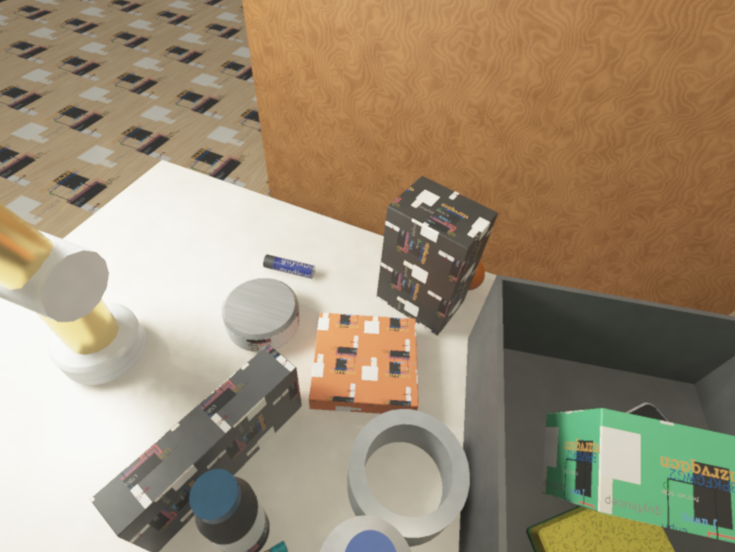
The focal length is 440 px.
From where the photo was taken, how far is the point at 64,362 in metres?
0.43

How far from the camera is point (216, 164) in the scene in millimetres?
1653

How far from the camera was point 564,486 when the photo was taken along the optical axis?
0.34 meters

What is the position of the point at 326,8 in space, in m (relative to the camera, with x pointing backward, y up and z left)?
(-0.714, 0.434, 0.067)

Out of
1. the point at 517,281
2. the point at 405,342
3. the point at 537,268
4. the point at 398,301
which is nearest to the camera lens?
the point at 517,281

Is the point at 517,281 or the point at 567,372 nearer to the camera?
the point at 517,281

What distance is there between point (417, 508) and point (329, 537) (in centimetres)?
14.1

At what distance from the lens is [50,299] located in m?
0.35

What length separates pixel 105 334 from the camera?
43.6 cm

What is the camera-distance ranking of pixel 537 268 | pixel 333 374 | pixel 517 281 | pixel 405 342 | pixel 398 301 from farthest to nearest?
1. pixel 537 268
2. pixel 398 301
3. pixel 405 342
4. pixel 333 374
5. pixel 517 281

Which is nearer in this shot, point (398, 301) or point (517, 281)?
point (517, 281)

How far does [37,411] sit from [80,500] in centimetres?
10.9

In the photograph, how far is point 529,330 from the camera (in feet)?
1.55

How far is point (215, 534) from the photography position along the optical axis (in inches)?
11.47

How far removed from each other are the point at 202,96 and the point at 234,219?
1610 mm

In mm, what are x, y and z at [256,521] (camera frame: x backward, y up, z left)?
(-320, -180, 81)

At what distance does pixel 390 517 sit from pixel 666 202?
671 millimetres

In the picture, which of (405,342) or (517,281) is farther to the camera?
(405,342)

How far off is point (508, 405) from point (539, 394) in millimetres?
39

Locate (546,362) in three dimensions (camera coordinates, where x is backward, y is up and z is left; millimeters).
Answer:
(-500, -99, -205)

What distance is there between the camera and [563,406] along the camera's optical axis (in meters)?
0.47

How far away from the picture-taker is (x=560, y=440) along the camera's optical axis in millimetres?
359

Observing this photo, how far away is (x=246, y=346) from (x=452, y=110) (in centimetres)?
53.0
